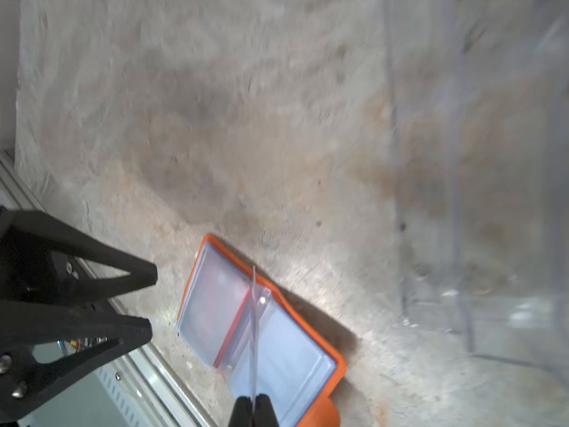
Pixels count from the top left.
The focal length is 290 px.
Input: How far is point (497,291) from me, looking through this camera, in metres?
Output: 0.155 metres
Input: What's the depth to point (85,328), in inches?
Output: 4.6 inches
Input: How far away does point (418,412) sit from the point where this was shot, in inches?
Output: 6.8 inches
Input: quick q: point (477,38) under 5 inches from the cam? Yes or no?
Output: No
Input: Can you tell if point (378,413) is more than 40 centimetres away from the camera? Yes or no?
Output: No
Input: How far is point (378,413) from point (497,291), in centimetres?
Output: 10.1 centimetres
